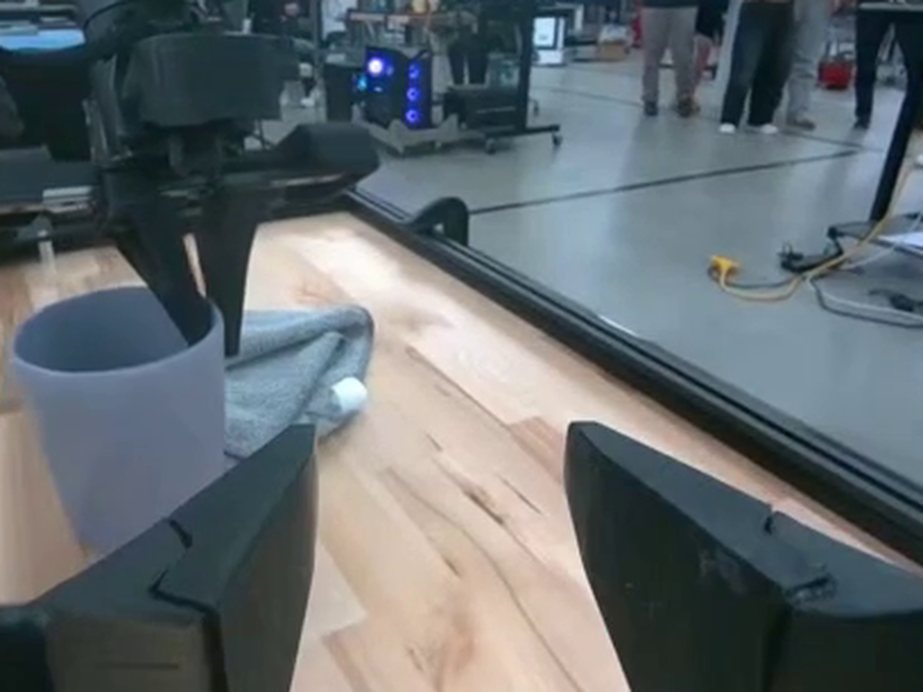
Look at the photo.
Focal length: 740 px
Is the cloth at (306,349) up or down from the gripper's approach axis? down
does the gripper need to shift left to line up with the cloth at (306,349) yep
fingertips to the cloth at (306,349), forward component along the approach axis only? 13.6 inches
